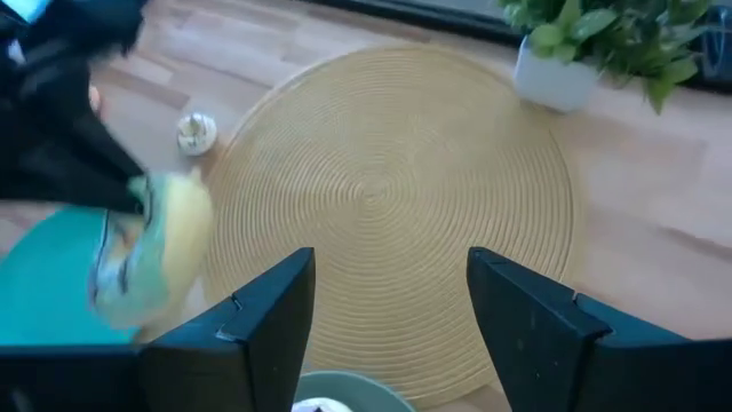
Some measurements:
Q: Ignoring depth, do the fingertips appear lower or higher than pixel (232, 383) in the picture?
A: higher
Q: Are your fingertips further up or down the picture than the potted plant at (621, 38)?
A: down
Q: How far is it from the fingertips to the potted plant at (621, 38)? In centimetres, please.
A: 26.4
